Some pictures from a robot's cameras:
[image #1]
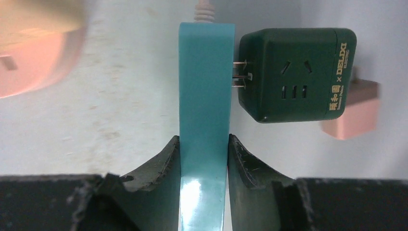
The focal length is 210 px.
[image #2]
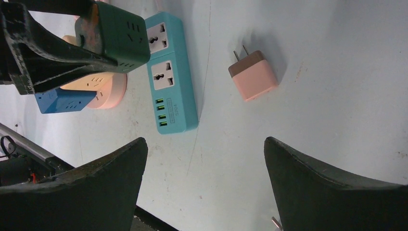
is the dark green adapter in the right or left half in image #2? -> left
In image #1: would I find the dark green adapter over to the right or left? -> right
